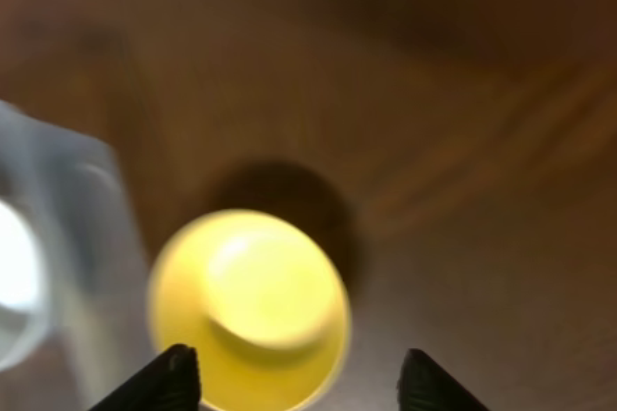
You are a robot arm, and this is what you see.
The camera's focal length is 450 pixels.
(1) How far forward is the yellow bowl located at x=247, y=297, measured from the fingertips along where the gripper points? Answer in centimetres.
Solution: 17.8 cm
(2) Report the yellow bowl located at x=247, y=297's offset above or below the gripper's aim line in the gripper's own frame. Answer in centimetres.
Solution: down 10.0 cm
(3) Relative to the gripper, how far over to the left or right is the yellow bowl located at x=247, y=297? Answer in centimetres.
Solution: left 3.2 cm
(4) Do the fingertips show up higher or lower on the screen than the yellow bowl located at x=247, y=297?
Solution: lower
